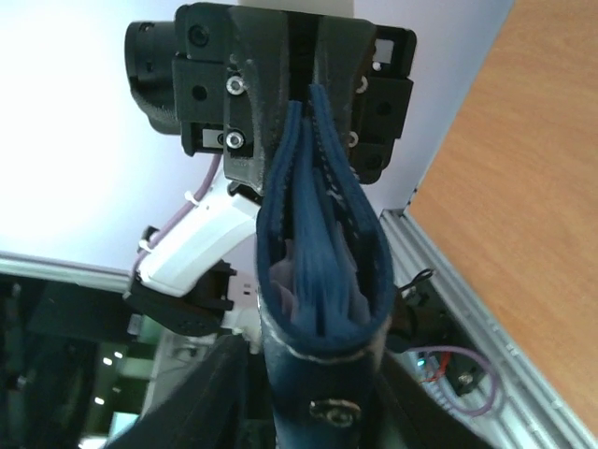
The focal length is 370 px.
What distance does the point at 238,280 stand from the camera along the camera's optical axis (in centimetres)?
47.5

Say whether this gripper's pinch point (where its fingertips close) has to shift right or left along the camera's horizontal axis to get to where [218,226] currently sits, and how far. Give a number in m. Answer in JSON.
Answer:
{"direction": "left", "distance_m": 0.071}

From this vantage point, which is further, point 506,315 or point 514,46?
point 514,46

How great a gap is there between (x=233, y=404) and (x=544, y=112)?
0.552 m

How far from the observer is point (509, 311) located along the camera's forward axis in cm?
46.9

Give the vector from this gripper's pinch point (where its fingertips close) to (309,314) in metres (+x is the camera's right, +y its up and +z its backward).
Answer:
(0.001, 0.021, 0.044)

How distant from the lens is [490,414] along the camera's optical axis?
18.13 inches

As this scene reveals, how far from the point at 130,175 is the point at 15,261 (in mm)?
319

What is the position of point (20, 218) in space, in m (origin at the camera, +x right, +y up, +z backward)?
(-0.533, 0.007, -0.701)

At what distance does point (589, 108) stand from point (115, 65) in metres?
0.646

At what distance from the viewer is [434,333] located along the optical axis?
0.542m

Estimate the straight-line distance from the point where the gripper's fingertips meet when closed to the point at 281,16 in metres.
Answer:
0.110

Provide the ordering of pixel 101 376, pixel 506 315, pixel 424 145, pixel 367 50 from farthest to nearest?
pixel 101 376 > pixel 424 145 > pixel 506 315 > pixel 367 50

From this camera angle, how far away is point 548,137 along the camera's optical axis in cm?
46.5

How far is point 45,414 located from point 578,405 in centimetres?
462.6

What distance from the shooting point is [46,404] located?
3657 mm

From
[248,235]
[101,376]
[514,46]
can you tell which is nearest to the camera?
[248,235]

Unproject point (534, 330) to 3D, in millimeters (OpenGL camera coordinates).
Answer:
(282, -129, -430)

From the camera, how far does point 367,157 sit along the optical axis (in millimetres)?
172

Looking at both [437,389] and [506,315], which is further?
[437,389]

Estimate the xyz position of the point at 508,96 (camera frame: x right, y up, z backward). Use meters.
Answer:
(0.315, 0.185, -0.540)

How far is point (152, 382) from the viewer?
89.3cm

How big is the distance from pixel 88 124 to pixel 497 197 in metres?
0.658

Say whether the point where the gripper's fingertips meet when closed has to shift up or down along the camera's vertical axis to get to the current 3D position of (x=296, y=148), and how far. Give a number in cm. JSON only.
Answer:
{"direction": "up", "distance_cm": 4.9}

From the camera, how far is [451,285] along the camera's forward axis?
0.579 meters

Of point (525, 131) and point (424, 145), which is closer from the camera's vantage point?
point (525, 131)

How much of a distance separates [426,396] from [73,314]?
0.976 meters
